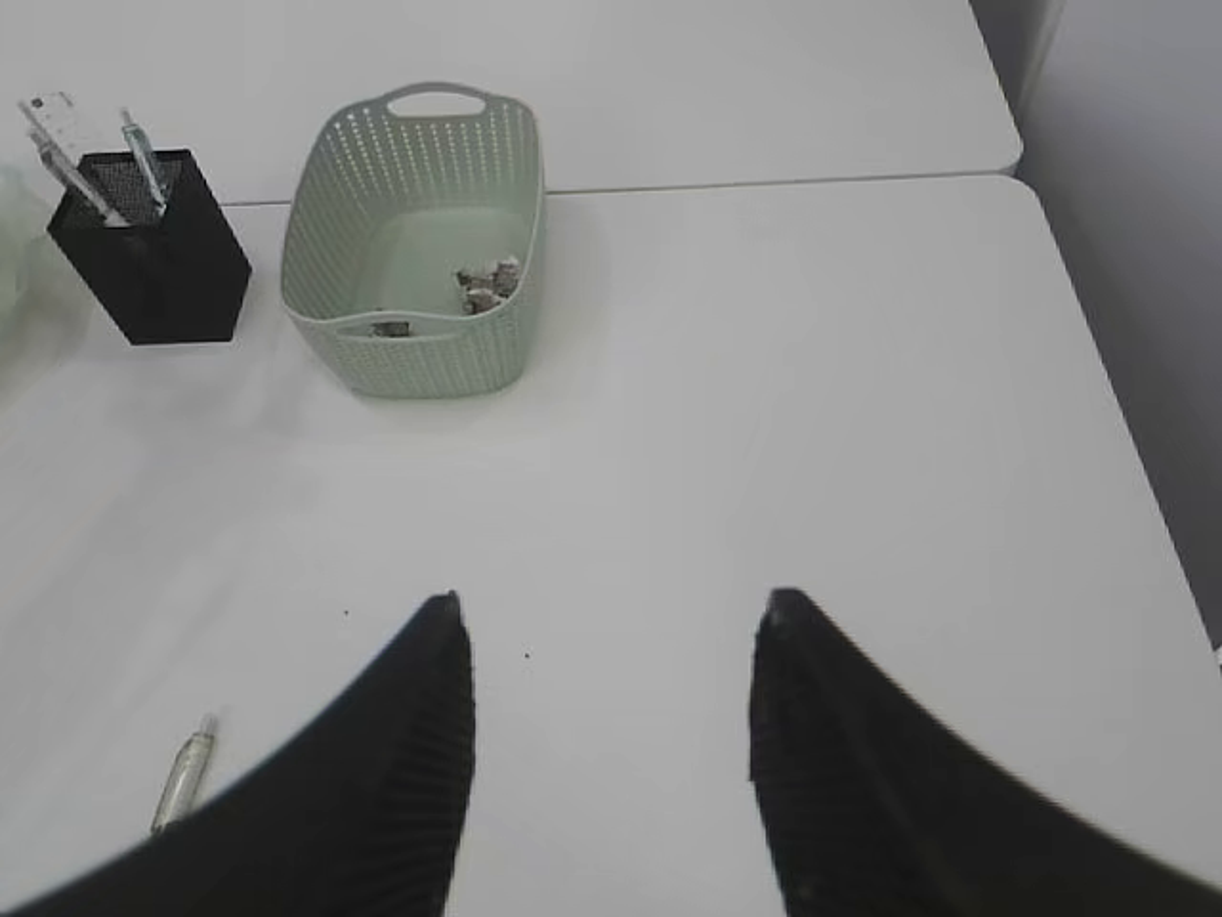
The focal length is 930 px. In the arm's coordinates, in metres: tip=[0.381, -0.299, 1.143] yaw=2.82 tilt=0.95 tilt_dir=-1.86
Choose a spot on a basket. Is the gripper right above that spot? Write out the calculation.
Basket: at (411, 337)
Going straight down, the gripper lands at: (637, 868)
Offset right in the image ≈ -0.122 m
Offset up in the image ≈ 0.280 m
Image right, in the arm's axes = (cos(yaw), sin(yaw)) = (cos(2.82), sin(2.82)) = (-0.949, 0.316)
Image up, in the arm's axes = (-sin(yaw), cos(yaw)) = (-0.316, -0.949)
Move = offset right · image right + offset up · image up = -0.122 · (-0.949, 0.316) + 0.280 · (-0.316, -0.949) = (0.027, -0.304) m
Goal = tip + move = (0.381, -0.299) + (0.027, -0.304) = (0.408, -0.603) m
Length of the move = √(0.027² + (-0.304)²) = 0.305 m
Lined up (within 0.02 m)? 0.305 ≥ 0.02, so no
